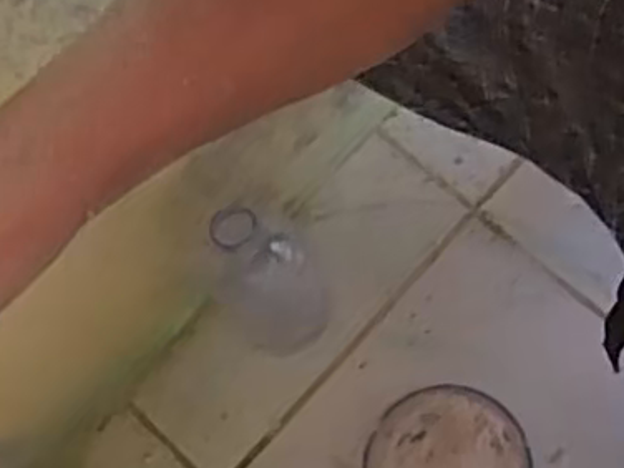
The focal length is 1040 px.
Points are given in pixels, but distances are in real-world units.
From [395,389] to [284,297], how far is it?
120 millimetres

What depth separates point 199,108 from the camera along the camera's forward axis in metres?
0.352

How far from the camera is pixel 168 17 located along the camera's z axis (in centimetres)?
34.3

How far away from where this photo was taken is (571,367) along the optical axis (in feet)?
2.649

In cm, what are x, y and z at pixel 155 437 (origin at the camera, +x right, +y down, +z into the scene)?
(-12.1, 15.8, 84.6)

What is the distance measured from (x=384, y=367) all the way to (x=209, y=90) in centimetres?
49.6

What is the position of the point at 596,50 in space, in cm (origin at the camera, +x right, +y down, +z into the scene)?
(14.3, -9.2, 50.6)

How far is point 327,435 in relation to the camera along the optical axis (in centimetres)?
80.9

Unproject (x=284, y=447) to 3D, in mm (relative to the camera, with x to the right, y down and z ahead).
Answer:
(-19, 162, 814)

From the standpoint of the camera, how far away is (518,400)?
0.807 m

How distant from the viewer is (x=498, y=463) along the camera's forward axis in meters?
0.794

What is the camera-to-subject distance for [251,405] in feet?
2.771

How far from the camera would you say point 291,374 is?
0.842m

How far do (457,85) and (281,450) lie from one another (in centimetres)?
39.1

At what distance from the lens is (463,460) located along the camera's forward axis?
796mm
